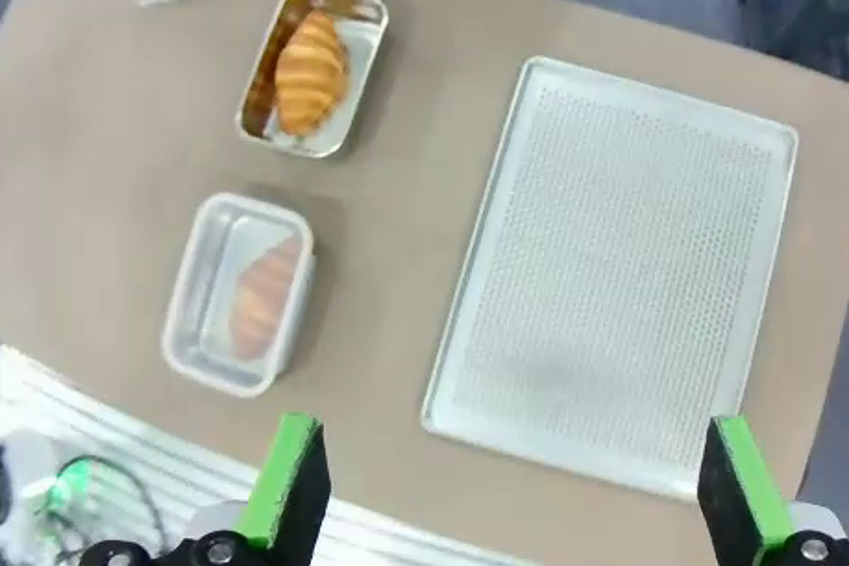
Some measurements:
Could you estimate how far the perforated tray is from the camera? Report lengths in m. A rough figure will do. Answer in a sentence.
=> It's roughly 0.67 m from the lens.
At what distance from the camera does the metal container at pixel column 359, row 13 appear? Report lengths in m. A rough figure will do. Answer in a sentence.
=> It's roughly 0.71 m from the lens.
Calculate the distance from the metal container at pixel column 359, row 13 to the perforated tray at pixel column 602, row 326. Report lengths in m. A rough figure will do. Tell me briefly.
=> Looks like 0.43 m.
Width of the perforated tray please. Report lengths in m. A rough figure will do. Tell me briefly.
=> 0.31 m wide.
